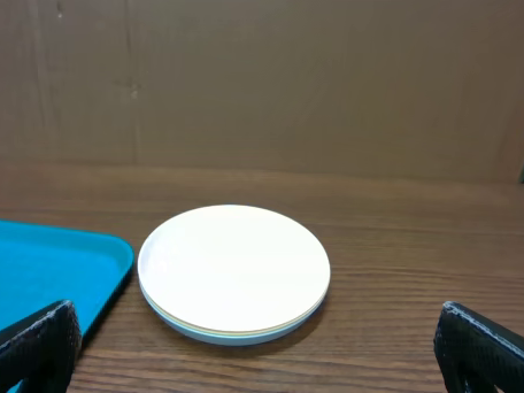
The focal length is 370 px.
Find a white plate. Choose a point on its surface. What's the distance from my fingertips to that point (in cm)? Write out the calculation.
Where the fingertips would meet: pixel (254, 321), depth ≈ 9.5 cm
White plate: pixel (233, 266), depth ≈ 38.5 cm
Ahead = object depth − fingertip depth = 38.5 − 9.5 = 29.0 cm
Right of the fingertips ≈ -2.2 cm
Down from the fingertips ≈ 4.9 cm
Straight-line distance = √(ahead² + right² + down²) = √(29.0² + (-2.2)² + 4.9²) = 29.5 cm
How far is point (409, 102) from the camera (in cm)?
59.1
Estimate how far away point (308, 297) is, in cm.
33.8
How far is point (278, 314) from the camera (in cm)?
32.5
